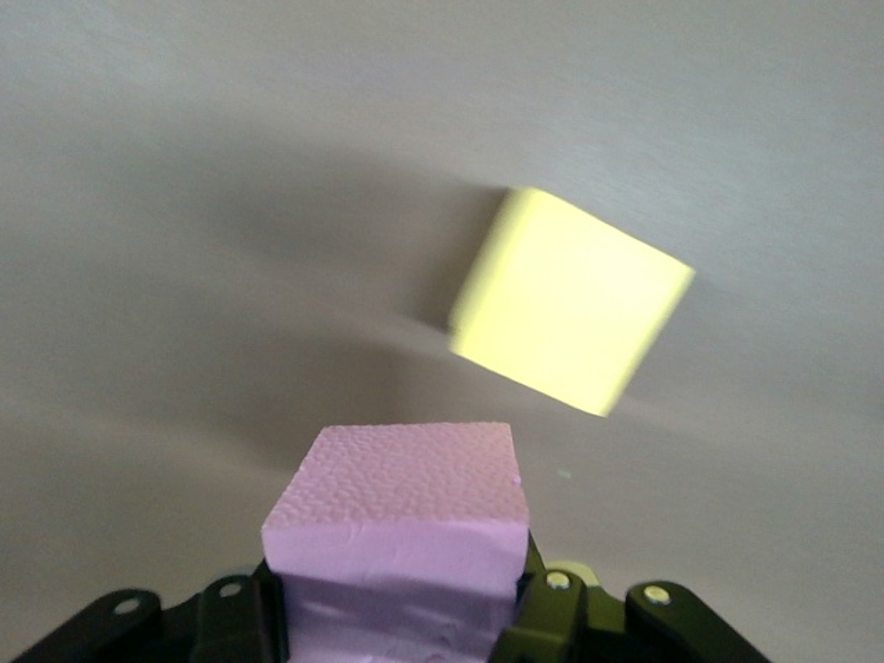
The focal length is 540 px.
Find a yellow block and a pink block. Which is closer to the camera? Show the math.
Yellow block: pixel (567, 300), depth ≈ 17.9 cm
Pink block: pixel (394, 535), depth ≈ 11.3 cm
Comparison: 11.3 < 17.9
Closer to the camera: pink block
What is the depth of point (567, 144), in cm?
22.2
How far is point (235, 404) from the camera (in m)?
0.26
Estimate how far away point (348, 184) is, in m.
0.23
